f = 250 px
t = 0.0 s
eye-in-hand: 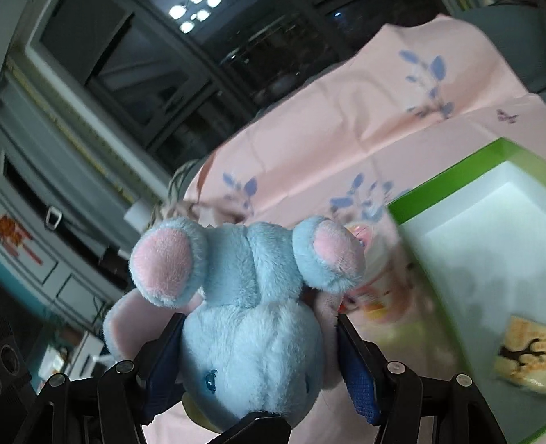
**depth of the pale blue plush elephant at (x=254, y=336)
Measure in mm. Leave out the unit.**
77

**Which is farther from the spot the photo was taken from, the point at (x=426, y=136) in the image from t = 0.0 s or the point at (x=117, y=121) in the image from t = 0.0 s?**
point at (x=117, y=121) in the image from t = 0.0 s

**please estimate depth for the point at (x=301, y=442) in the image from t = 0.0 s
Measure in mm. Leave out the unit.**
174

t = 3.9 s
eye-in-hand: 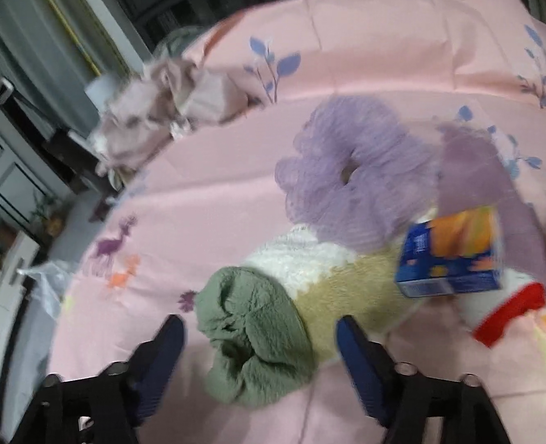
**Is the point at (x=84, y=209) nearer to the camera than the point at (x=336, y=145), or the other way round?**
point at (x=336, y=145)

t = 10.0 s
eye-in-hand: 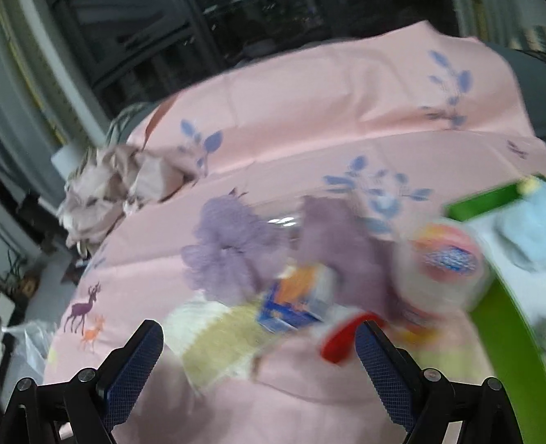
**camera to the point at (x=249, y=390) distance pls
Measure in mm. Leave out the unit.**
191

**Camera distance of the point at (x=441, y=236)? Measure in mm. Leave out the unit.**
135

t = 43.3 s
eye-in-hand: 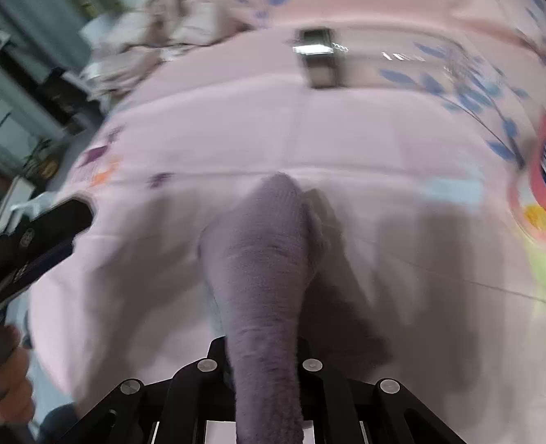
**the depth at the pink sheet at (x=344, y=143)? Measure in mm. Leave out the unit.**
176

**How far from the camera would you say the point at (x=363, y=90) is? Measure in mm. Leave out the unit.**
204

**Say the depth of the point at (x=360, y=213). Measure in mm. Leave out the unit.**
145

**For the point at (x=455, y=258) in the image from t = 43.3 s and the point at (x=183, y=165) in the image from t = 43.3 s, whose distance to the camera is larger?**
point at (x=183, y=165) in the image from t = 43.3 s

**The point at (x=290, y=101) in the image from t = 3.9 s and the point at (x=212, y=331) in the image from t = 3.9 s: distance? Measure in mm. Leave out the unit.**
422

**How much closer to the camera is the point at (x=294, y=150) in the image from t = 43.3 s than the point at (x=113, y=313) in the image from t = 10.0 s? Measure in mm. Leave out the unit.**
126

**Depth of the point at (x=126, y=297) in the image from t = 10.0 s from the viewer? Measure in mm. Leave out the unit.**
331

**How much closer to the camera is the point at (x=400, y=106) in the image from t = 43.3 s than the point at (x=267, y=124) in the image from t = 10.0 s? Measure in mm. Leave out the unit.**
324

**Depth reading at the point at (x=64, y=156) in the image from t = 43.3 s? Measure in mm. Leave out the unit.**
1488

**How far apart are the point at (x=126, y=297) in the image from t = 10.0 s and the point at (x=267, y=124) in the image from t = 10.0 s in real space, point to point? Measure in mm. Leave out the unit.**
421

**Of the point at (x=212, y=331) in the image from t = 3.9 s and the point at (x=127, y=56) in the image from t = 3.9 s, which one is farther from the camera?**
point at (x=127, y=56) in the image from t = 3.9 s

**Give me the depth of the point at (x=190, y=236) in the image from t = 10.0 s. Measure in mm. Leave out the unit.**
389

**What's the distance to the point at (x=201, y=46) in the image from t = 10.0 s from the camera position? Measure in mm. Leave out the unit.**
910

